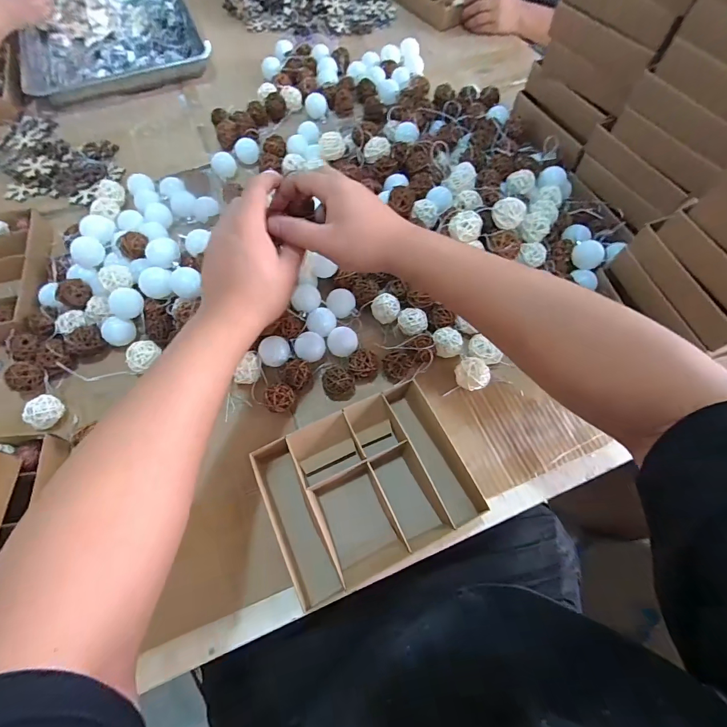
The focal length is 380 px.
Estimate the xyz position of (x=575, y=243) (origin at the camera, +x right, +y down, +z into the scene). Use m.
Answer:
(0.302, -0.170, 0.535)

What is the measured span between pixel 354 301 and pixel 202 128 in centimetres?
47.2

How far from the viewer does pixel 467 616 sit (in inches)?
15.07

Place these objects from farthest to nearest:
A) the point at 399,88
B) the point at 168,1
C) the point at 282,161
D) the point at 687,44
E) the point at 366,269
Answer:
the point at 168,1
the point at 399,88
the point at 282,161
the point at 687,44
the point at 366,269

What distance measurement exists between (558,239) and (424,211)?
217 mm

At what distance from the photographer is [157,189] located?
1.950 ft

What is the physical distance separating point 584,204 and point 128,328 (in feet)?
2.27

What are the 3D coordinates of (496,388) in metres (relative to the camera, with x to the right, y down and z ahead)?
(0.172, 0.033, 0.488)

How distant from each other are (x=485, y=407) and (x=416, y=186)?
333 mm

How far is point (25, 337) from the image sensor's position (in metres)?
0.47

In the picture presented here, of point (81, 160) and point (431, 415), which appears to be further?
point (81, 160)

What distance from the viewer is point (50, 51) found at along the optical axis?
30.52 inches

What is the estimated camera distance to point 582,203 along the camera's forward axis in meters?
0.59

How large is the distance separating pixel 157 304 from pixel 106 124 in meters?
0.45

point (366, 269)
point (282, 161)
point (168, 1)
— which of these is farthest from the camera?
point (168, 1)

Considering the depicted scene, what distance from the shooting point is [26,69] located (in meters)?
0.71

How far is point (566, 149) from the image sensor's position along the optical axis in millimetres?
589

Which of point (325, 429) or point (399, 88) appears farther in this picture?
point (399, 88)

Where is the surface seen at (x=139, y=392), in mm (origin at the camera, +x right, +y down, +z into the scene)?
(-149, 20, 251)

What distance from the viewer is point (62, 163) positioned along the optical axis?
2.044 feet

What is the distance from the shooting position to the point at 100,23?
806 millimetres

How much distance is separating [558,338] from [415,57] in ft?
2.45

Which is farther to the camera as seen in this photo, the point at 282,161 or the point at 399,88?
the point at 399,88
